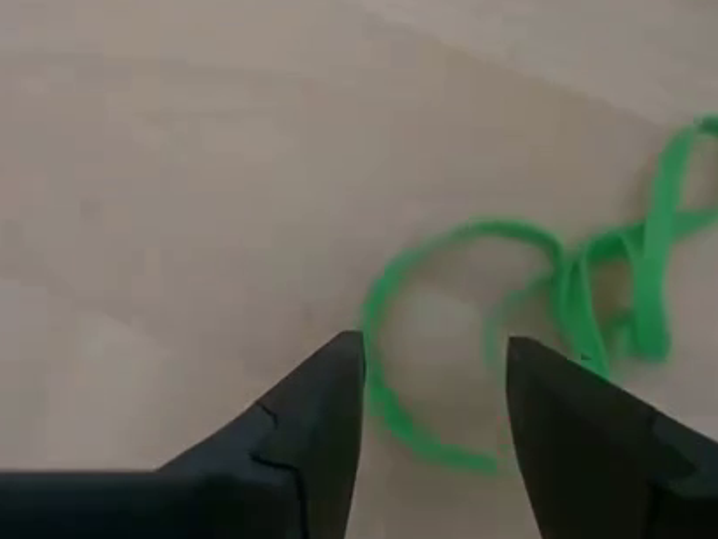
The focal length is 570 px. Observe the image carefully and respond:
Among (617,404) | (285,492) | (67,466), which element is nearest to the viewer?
(285,492)

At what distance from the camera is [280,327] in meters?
0.14

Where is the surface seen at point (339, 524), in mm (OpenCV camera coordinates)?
(-3, 35, 79)

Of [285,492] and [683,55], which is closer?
[285,492]

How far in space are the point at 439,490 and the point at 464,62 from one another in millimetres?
104

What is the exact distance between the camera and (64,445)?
5.29 inches

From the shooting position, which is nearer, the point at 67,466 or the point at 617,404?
the point at 617,404

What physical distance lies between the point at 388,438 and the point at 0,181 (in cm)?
11.2

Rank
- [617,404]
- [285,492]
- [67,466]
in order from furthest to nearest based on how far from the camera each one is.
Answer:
[67,466] > [617,404] > [285,492]

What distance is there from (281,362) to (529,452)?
6.2 centimetres

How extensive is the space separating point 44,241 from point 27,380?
0.107 feet

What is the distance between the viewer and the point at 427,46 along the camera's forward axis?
0.14 m

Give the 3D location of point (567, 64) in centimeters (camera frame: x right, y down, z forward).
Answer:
(5.3, -5.2, 14.0)

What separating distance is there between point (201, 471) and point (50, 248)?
0.339 feet

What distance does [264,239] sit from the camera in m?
0.14

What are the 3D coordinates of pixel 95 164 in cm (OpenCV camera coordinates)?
(-6.4, -2.6, 14.2)

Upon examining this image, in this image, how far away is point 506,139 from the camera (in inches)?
5.46

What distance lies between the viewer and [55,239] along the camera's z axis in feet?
0.46

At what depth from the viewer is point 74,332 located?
0.450ft

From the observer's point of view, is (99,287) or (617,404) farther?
(99,287)

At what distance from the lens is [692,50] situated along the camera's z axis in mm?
140

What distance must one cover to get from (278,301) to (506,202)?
0.196ft

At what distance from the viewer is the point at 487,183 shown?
138 millimetres
